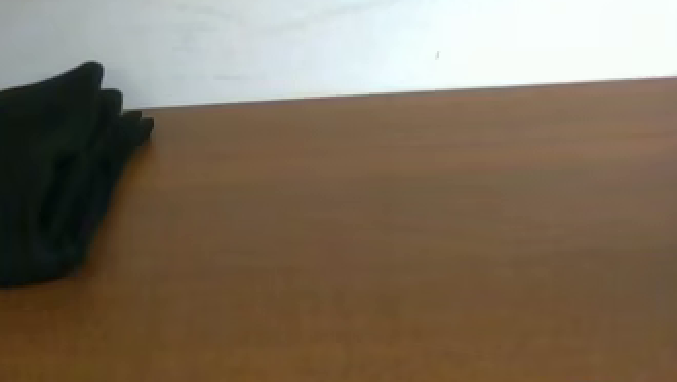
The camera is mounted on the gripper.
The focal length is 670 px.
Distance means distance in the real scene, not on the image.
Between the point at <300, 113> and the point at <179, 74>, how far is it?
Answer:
Approximately 119 mm.
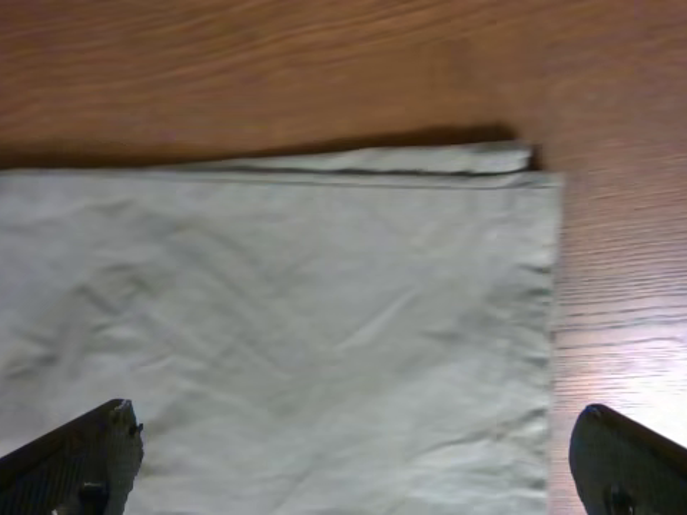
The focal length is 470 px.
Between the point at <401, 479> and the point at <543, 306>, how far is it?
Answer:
Approximately 149 mm.
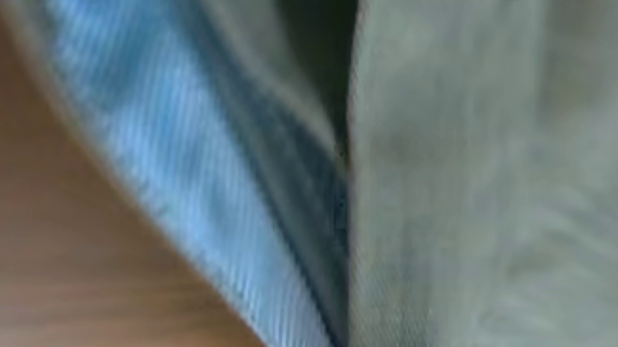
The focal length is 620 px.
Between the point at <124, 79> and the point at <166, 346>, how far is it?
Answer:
Approximately 133 mm.
